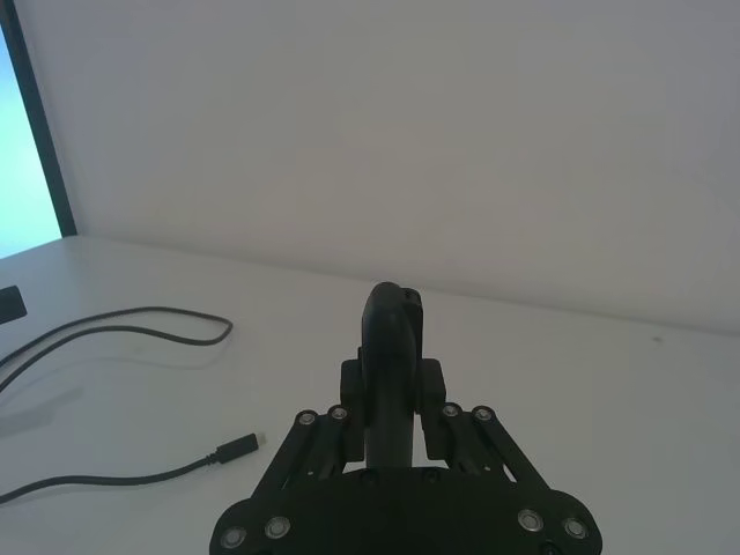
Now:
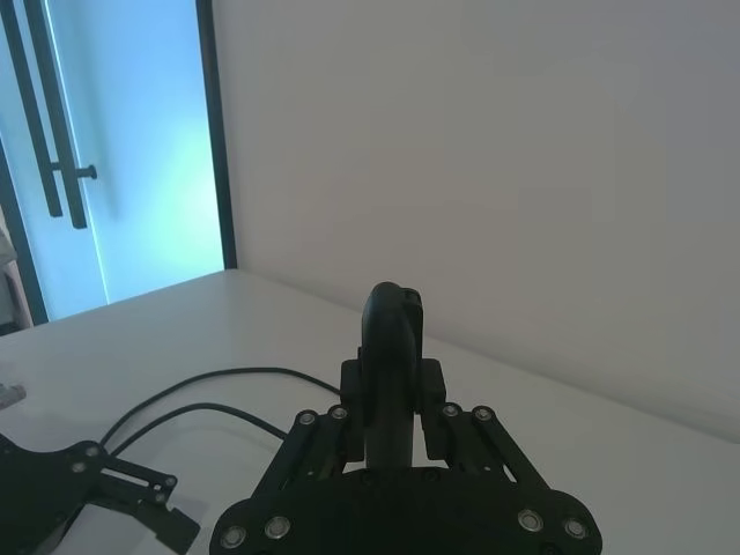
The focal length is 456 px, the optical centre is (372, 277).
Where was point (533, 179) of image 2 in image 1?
[347, 121]
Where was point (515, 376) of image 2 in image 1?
[353, 284]
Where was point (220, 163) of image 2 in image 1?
[38, 123]
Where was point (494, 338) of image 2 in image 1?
[334, 258]
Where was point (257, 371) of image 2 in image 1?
[124, 314]
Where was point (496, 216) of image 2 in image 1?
[322, 155]
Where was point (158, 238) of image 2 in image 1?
out of view
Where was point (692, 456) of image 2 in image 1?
[475, 314]
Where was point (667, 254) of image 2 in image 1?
[447, 173]
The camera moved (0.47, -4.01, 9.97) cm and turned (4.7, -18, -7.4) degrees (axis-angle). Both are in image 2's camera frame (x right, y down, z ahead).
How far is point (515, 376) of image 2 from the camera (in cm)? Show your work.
Match in image 1: (353, 284)
Lens distortion: small
Corrected for the turn = (353, 284) rotated by (-4.7, 18, 7.4) degrees = (496, 330)
Disparity in y = 330 - 376 = -46 px
Pixels from centre = 330 - 277 = 53 px
Depth = (focal length * move down - pixels from centre * move ahead) / disparity = (456 * (-4.01) - 53 * 9.97) / (-46) = (-1828.56 - 528.41) / (-46) = -2356.97 / (-46) = 51.2 cm
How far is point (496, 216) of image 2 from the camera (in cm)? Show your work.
Match in image 1: (322, 155)
Lens distortion: small
Corrected for the turn = (322, 155) rotated by (-4.7, 18, 7.4) degrees = (480, 196)
Disparity in y = 196 - 216 = -20 px
Pixels from centre = 196 - 277 = -81 px
Depth = (focal length * move down - pixels from centre * move ahead) / disparity = (456 * (-4.01) - (-81) * 9.97) / (-20) = (-1828.56 - (-807.57)) / (-20) = -1020.99 / (-20) = 51.0 cm
